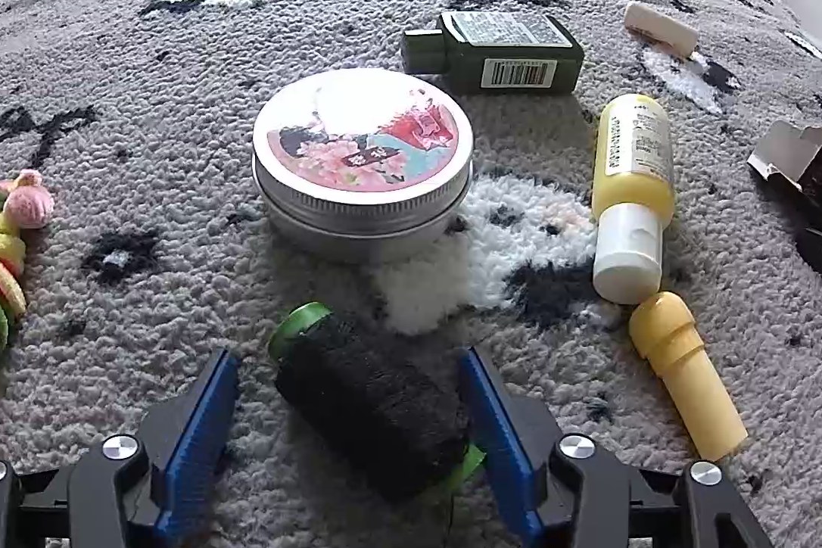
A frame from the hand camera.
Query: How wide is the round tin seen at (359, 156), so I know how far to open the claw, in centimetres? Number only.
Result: 6
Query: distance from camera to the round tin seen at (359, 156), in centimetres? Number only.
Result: 13
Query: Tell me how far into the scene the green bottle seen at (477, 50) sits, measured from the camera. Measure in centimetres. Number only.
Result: 18
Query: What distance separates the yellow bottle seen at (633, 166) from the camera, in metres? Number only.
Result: 0.14
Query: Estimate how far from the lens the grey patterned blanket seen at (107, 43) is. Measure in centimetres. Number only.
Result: 24
